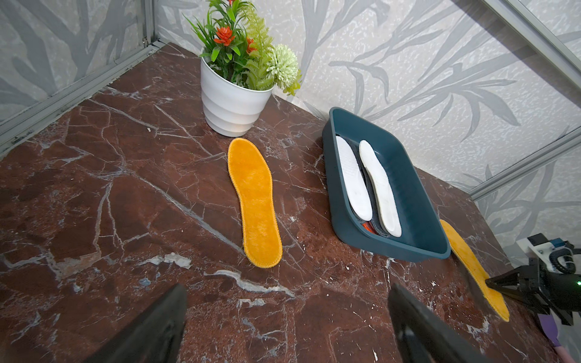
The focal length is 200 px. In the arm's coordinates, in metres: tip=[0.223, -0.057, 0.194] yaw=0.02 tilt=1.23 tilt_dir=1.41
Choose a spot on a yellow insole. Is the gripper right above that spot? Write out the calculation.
Yellow insole: at (249, 170)
Going straight down, the gripper lands at: (214, 338)
Error right in the image ≈ 0.008 m
Error up in the image ≈ 0.232 m
Image right, in the arm's axes = (cos(yaw), sin(yaw)) = (cos(0.02), sin(0.02)) = (1.000, 0.020)
Image up, in the arm's axes = (-sin(yaw), cos(yaw)) = (-0.020, 1.000)
Move = error right · image right + error up · image up = 0.008 · (1.000, 0.020) + 0.232 · (-0.020, 1.000) = (0.003, 0.232) m
Goal = tip + move = (0.223, -0.057) + (0.003, 0.232) = (0.226, 0.175) m
Distance to move = √(0.003² + 0.232²) = 0.232 m
Lined up (within 0.02 m)? 0.232 ≥ 0.02, so no
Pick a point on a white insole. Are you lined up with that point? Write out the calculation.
White insole: at (358, 194)
Going straight down, the gripper lands at: (214, 338)
Error right in the image ≈ 0.212 m
Error up in the image ≈ 0.214 m
Image right, in the arm's axes = (cos(yaw), sin(yaw)) = (cos(0.02), sin(0.02)) = (1.000, 0.020)
Image up, in the arm's axes = (-sin(yaw), cos(yaw)) = (-0.020, 1.000)
Move = error right · image right + error up · image up = 0.212 · (1.000, 0.020) + 0.214 · (-0.020, 1.000) = (0.208, 0.218) m
Goal = tip + move = (0.223, -0.057) + (0.208, 0.218) = (0.431, 0.161) m
Distance to move = √(0.208² + 0.218²) = 0.301 m
Lined up (within 0.02 m)? 0.301 ≥ 0.02, so no
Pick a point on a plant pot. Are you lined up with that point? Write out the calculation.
Plant pot: at (234, 105)
Going straight down, the gripper lands at: (214, 338)
Error right in the image ≈ -0.047 m (measured in the arm's xy plane; from this camera angle, the point appears right of the landing spot)
Error up in the image ≈ 0.285 m
Image right, in the arm's axes = (cos(yaw), sin(yaw)) = (cos(0.02), sin(0.02)) = (1.000, 0.020)
Image up, in the arm's axes = (-sin(yaw), cos(yaw)) = (-0.020, 1.000)
Move = error right · image right + error up · image up = -0.047 · (1.000, 0.020) + 0.285 · (-0.020, 1.000) = (-0.053, 0.284) m
Goal = tip + move = (0.223, -0.057) + (-0.053, 0.284) = (0.170, 0.227) m
Distance to move = √((-0.053)² + 0.284²) = 0.289 m
Lined up (within 0.02 m)? 0.289 ≥ 0.02, so no
